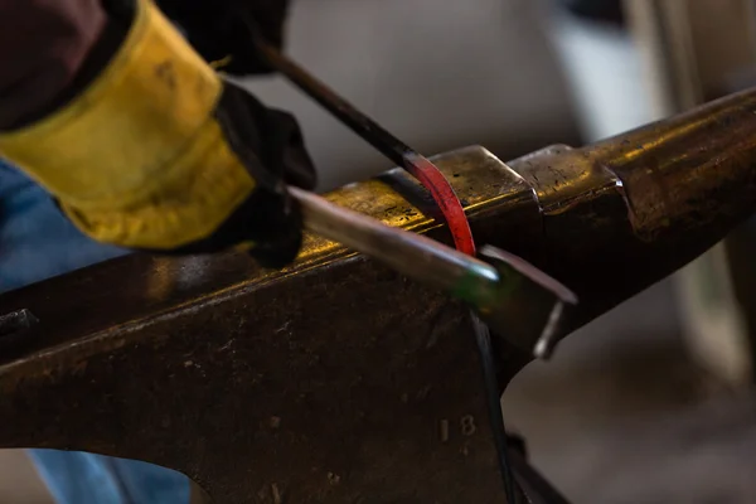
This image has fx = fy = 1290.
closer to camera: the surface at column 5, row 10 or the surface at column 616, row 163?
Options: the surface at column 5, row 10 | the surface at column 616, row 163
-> the surface at column 5, row 10
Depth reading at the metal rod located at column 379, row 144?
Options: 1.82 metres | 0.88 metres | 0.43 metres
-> 0.88 metres
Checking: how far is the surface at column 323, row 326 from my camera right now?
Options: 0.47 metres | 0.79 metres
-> 0.79 metres
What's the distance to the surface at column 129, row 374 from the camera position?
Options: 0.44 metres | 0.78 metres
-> 0.78 metres
